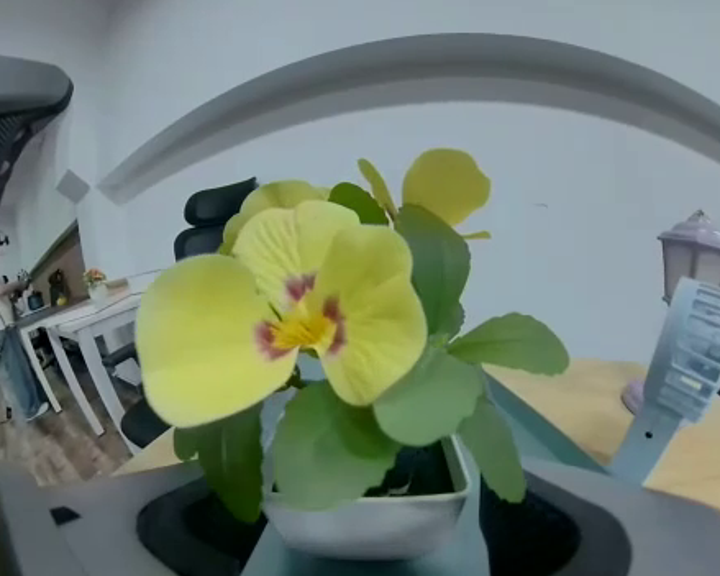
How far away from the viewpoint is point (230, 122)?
0.980 metres

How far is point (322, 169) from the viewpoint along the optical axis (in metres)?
0.910

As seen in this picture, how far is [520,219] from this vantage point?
2.452 ft

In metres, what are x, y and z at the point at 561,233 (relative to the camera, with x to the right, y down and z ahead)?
(0.682, -0.210, 0.711)

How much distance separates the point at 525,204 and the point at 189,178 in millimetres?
1479

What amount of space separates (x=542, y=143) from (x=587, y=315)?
632 mm

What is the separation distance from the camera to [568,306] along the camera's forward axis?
29.12 inches

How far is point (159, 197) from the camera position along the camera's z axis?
1190mm

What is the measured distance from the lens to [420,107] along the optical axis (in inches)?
30.35

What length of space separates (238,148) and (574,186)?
51.52 inches

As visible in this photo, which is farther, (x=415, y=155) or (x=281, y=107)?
(x=281, y=107)

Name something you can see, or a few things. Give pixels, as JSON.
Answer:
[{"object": "fragile petals", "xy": [282, 302]}]

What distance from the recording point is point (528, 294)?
30.71 inches

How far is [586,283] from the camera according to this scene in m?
0.706

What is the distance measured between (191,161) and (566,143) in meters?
1.590

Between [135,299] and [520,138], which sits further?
[135,299]

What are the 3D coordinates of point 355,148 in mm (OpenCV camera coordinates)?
(-19, -507, 862)

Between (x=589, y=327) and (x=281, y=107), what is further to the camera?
(x=281, y=107)
